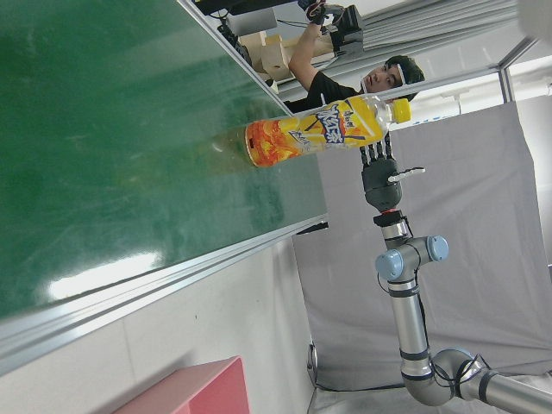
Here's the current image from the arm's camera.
Input: the camera and the point at x=492, y=209 less than 2 ft apart?
(A) No (B) Yes
Output: (A) No
Input: Quick check: how far is the point at x=483, y=171 from the point at x=398, y=145?
(A) 1.0 ft (B) 0.3 ft (C) 0.6 ft
Output: (A) 1.0 ft
Input: Please determine whether the point at x=162, y=111 is closer to the camera than the point at x=398, y=145.
(A) No (B) Yes
Output: (B) Yes
